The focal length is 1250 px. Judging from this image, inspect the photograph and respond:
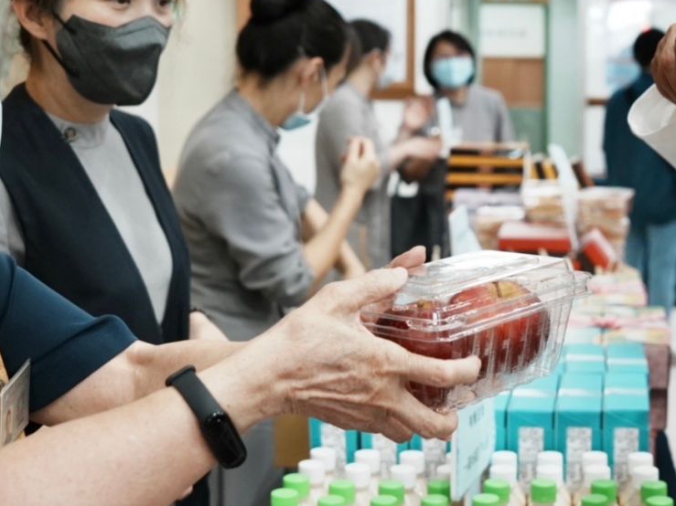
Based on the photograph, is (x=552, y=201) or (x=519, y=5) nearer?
(x=552, y=201)

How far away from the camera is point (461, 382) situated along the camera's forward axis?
140 centimetres

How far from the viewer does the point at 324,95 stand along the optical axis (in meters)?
3.97

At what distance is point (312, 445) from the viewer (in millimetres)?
2600

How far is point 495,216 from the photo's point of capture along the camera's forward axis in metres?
4.66

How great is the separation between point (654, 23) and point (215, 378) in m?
8.93

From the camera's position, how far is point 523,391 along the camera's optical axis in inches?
97.7

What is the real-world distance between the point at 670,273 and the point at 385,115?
3680mm

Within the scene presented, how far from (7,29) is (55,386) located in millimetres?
3228

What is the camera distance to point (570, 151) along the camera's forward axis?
10.3 metres

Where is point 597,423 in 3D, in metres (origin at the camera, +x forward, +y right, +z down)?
(2.38, 0.50, 0.33)

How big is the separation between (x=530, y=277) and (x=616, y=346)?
4.50 ft

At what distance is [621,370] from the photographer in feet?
8.67

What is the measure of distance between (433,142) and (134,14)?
4238 mm

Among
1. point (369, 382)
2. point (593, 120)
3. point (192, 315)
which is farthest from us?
point (593, 120)

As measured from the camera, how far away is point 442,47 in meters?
7.74

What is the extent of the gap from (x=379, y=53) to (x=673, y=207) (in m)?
1.85

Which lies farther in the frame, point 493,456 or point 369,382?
point 493,456

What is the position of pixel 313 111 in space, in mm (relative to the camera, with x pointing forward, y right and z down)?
(4000, -75, -451)

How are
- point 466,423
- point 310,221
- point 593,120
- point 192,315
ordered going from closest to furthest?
1. point 466,423
2. point 192,315
3. point 310,221
4. point 593,120

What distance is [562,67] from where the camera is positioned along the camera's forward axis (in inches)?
405

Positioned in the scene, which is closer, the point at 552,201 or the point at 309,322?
the point at 309,322

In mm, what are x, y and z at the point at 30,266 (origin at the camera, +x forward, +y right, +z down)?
(2269, -529, 20)
